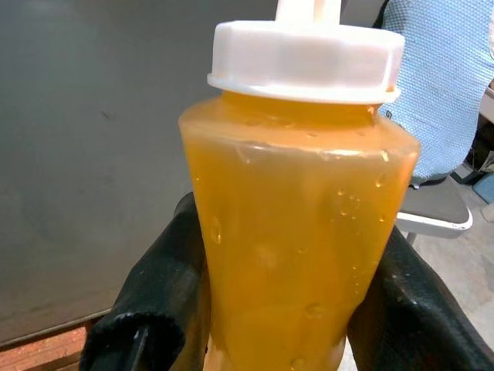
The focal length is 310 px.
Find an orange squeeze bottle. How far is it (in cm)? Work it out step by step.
Position in the image: (297, 224)
Edge pixels: (196, 205), (412, 172)
Span in pixels = sqrt((412 - 196)^2 + (205 - 172)^2) = 219 px
True span: about 4.2 cm
Distance = focal length * true span / span in pixels = 310 * 4.2 / 219 = 5.9 cm
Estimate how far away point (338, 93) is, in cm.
5.6
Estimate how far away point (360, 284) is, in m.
0.061
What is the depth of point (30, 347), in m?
0.509
